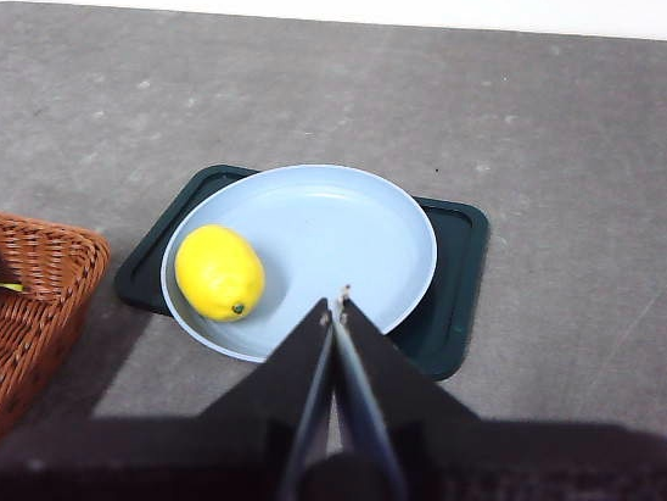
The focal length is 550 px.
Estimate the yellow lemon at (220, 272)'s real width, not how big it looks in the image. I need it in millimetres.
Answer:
67 mm
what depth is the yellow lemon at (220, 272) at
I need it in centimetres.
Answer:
35.4 cm
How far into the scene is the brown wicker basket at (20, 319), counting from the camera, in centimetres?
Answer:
40.3 cm
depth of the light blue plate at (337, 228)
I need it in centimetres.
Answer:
44.1 cm
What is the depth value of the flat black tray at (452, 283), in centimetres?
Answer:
40.0 cm
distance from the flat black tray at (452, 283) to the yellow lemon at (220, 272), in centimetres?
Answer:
16.6 cm
